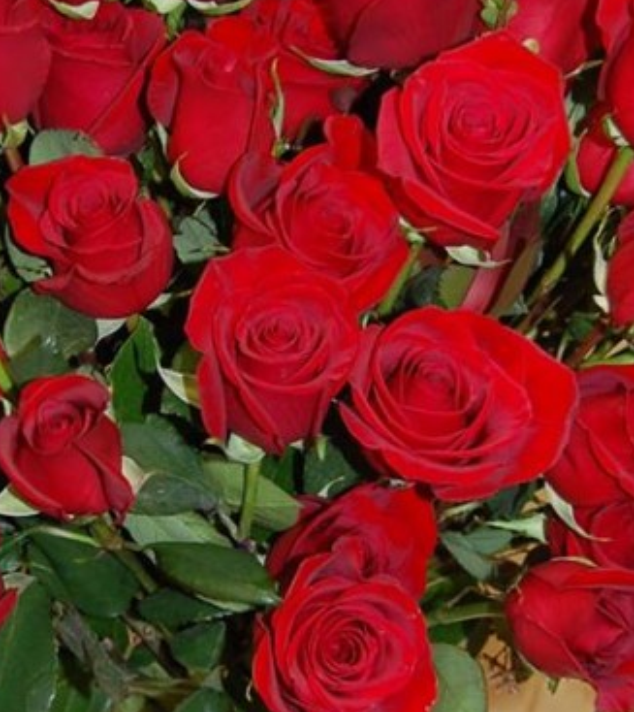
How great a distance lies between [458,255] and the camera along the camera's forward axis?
24.0 inches

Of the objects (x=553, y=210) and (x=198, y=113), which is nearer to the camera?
(x=198, y=113)

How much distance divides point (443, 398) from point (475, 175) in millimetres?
73

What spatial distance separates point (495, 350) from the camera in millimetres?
574

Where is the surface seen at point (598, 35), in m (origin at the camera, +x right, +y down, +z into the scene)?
(0.11, -0.12, 0.67)

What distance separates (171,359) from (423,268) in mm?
102

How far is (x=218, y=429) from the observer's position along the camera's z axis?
1.86 ft

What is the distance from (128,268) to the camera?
56cm

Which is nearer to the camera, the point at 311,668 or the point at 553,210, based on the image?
the point at 311,668

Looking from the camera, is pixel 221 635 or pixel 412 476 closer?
pixel 412 476

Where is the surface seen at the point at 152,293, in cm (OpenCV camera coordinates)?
(-6, -2, 59)

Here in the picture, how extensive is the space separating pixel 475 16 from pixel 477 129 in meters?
0.10

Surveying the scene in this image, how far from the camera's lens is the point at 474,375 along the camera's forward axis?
55cm

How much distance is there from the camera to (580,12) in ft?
2.14

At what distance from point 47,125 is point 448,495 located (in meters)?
0.19

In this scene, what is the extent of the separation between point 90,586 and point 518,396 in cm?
18

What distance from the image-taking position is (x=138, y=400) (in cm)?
61

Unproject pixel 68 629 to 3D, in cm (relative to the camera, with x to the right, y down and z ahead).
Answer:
(-9, 10, 63)

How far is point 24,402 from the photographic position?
1.79 ft

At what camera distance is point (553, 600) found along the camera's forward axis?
626mm

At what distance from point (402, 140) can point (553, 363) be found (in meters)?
0.09
